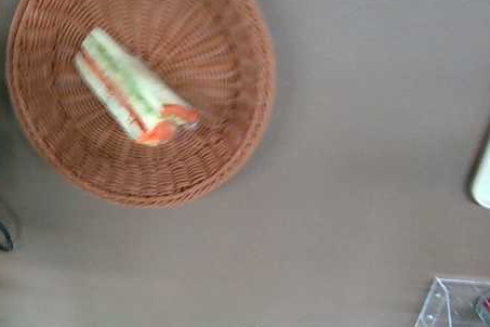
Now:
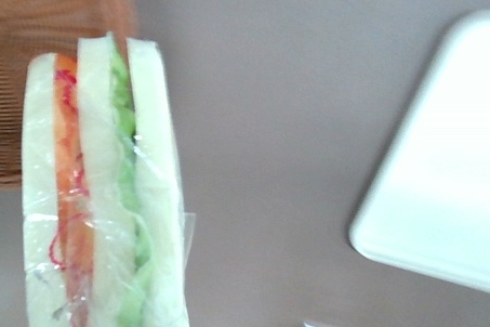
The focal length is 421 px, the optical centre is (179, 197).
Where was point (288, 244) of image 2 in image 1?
[413, 209]
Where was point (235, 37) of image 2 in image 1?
[350, 42]
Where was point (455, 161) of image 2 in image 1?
out of view
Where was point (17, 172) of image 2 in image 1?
[179, 189]
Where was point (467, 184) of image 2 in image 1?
out of view
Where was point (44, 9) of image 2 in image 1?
[186, 52]
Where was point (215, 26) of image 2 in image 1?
[332, 36]
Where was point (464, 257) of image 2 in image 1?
out of view
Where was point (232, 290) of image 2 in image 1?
[364, 258]
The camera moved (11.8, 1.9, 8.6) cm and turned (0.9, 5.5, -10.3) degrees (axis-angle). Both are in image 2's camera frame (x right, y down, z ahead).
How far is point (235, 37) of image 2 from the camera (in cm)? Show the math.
Same point in image 1: (350, 42)
Lens distortion: small
Without the rotation = (350, 42) rotated by (-0.9, -5.5, 10.3) degrees = (327, 83)
Parallax in x = 327 - 235 = 92 px
Pixels from centre = 327 - 179 = 148 px
Depth = (focal length * move right - pixels from centre * move ahead) / parallax = (421 * 11.8 - 148 * 8.6) / 92 = (4967.8 - 1272.8) / 92 = 3695 / 92 = 40.2 cm
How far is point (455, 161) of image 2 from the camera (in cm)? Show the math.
Same point in image 1: out of view, so can't triangulate
Depth by eye ~ 42.6 cm
